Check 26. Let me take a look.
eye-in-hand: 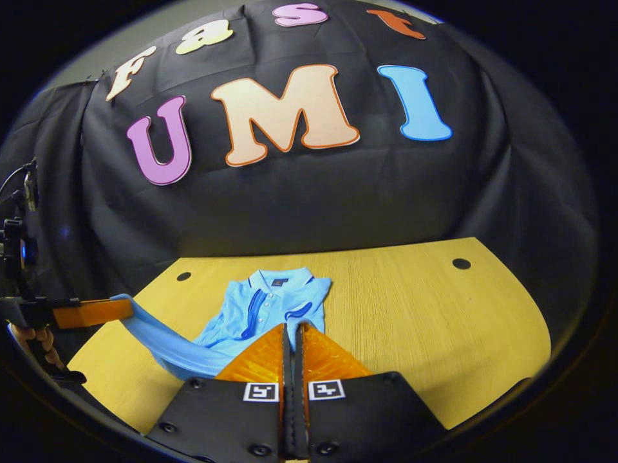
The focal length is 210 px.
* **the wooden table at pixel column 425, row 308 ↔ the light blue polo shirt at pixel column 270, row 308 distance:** 12.9 inches.
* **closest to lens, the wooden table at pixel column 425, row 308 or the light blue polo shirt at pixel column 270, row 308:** The wooden table.
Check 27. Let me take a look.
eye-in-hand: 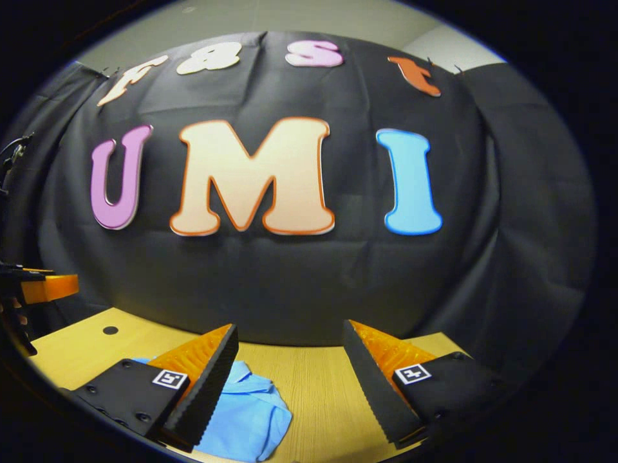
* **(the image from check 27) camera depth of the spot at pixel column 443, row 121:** 18.8 inches.
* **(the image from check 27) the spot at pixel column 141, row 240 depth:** 15.6 inches.
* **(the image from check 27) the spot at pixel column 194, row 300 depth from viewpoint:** 16.6 inches.
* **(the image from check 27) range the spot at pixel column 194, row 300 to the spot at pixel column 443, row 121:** 37.6 inches.
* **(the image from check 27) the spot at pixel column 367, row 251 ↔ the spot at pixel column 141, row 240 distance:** 21.6 inches.
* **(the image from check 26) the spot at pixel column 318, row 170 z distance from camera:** 20.3 inches.
